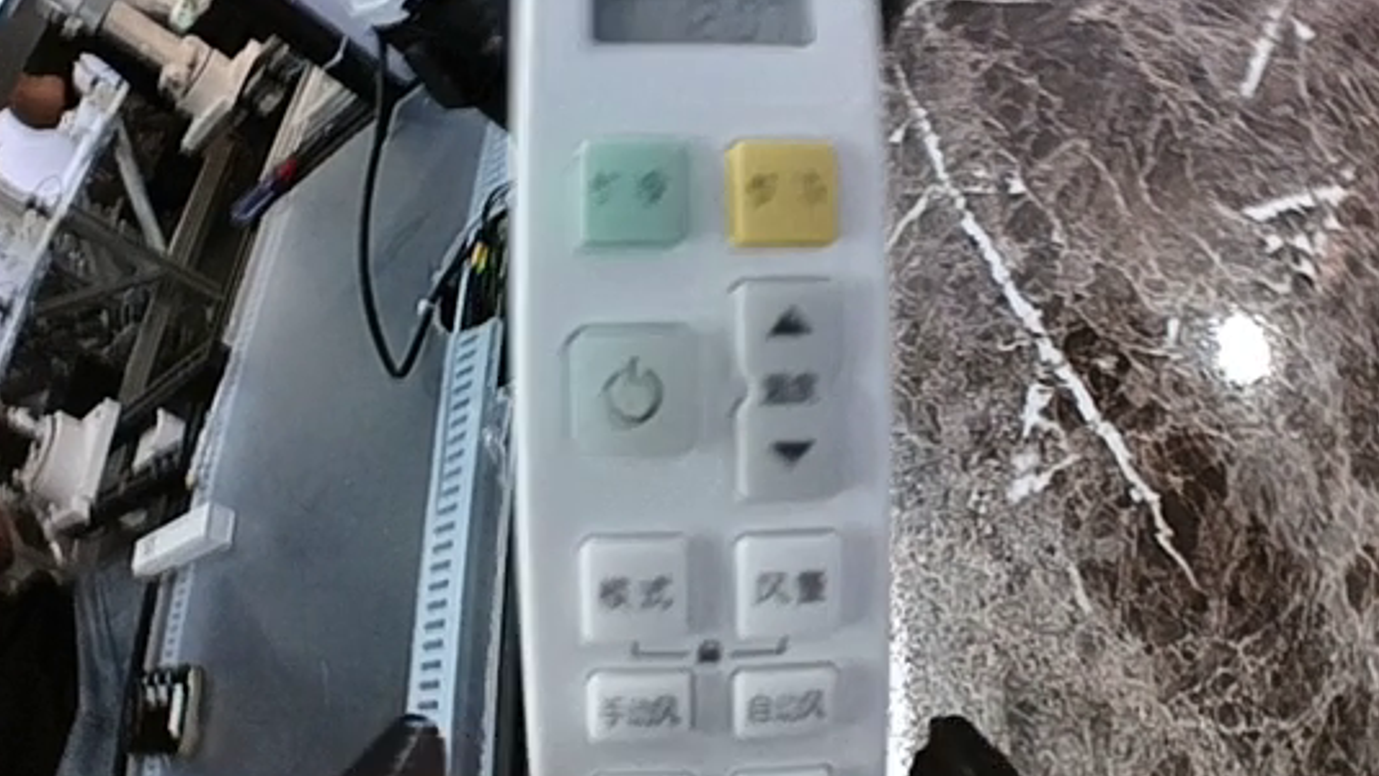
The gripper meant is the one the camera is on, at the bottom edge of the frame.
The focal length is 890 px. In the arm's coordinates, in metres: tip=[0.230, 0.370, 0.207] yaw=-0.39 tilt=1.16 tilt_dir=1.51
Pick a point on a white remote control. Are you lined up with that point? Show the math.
White remote control: at (694, 29)
Going straight down, the gripper lands at: (682, 765)
Offset right in the picture ≈ 0.033 m
Offset up in the picture ≈ 0.058 m
Picture right, in the arm's axes = (cos(yaw), sin(yaw)) = (cos(-0.39), sin(-0.39)) = (0.925, -0.380)
Picture up, in the arm's axes = (-sin(yaw), cos(yaw)) = (0.380, 0.925)
Move = offset right × picture right + offset up × picture up = 0.033 × (0.925, -0.380) + 0.058 × (0.380, 0.925) = (0.053, 0.041) m
Goal = tip + move = (0.230, 0.370) + (0.053, 0.041) = (0.283, 0.411) m
Distance to move = √(0.053² + 0.041²) = 0.067 m
Lined up (within 0.02 m)? 0.067 ≥ 0.02, so no
